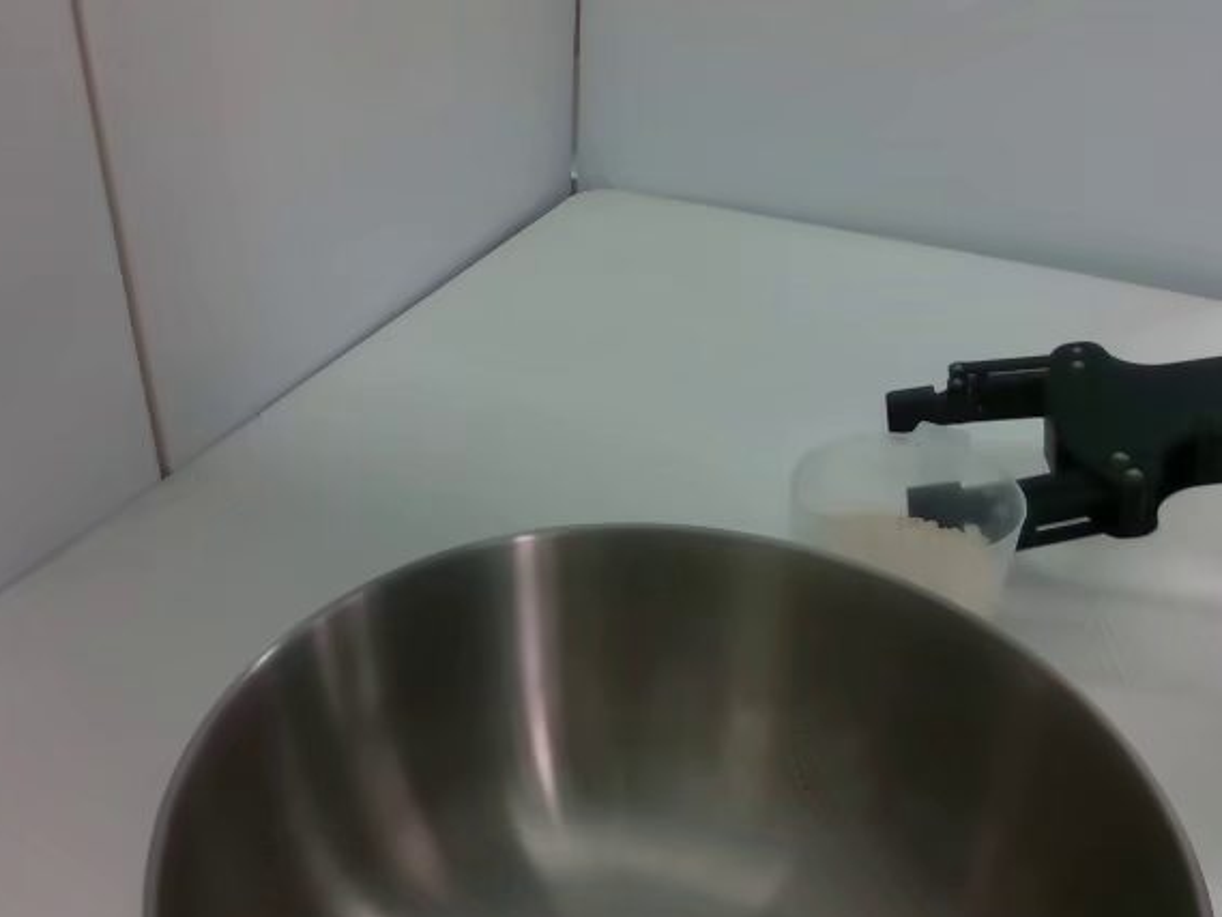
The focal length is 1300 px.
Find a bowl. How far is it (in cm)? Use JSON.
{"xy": [686, 797], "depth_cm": 38.7}
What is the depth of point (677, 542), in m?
0.371
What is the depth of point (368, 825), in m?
0.357
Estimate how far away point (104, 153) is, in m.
0.477
